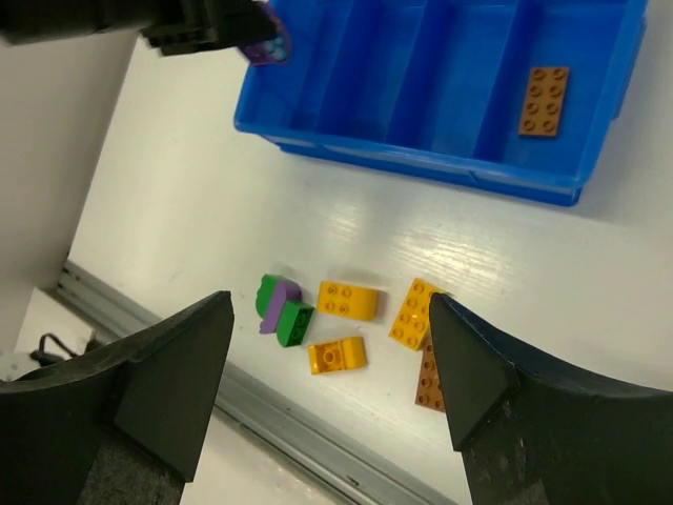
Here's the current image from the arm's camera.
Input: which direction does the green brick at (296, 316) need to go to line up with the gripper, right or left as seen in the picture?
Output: right
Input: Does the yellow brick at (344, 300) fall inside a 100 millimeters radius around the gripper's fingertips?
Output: no
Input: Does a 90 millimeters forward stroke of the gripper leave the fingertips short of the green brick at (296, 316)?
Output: yes
